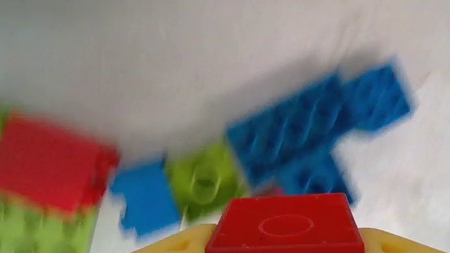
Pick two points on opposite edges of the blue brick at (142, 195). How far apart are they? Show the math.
Real size: about 2.8 cm
Endpoints: (134, 167), (154, 231)
Size in pixels = sqrt((154 - 134)^2 + (231 - 167)^2) = 67 px
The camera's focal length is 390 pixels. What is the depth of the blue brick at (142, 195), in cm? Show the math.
Depth = focal length * real size / size in pixels = 390 * 2.8 / 67 = 16.3 cm
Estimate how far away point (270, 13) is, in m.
0.214
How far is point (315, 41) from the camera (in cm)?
21.8
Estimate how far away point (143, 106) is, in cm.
19.8
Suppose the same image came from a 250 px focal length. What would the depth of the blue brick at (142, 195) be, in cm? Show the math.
Depth = focal length * real size / size in pixels = 250 * 2.8 / 67 = 10.4 cm
